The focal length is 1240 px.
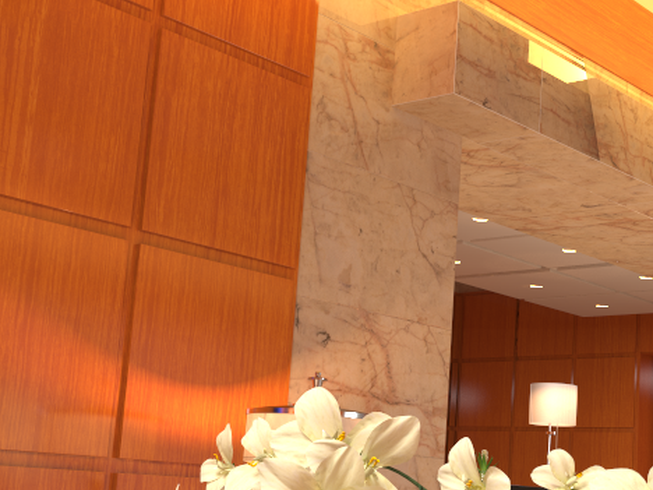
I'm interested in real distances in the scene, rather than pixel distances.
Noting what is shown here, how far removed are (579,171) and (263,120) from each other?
2.10 metres

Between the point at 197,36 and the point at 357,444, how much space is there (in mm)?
3684

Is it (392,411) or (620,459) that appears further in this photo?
(620,459)

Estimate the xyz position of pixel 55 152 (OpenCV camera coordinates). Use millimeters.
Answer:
(-890, -302, 4241)

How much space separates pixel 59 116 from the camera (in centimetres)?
427

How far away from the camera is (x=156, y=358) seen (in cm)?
446

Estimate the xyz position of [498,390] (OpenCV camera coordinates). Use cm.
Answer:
(197, 166, 1402)

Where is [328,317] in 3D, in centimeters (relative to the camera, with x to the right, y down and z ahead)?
(1, 30, 516)

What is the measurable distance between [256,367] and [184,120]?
968 millimetres

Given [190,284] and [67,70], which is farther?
[190,284]

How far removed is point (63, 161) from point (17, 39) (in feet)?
1.36

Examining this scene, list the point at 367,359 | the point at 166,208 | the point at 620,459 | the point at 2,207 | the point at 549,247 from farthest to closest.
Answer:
1. the point at 620,459
2. the point at 549,247
3. the point at 367,359
4. the point at 166,208
5. the point at 2,207

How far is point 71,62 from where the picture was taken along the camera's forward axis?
432cm

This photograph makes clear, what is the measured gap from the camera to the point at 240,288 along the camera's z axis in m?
4.77

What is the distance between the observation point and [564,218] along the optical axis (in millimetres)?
7387

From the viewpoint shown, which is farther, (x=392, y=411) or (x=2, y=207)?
(x=392, y=411)

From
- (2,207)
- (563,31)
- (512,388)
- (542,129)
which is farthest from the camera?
(512,388)

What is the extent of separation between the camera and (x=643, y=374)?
12861 millimetres

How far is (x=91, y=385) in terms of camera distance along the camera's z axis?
4255 millimetres

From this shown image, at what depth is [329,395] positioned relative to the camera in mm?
1269

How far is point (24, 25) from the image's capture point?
4.21 m

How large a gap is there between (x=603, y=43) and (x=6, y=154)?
12.8 ft

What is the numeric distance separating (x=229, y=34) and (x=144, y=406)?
1468mm
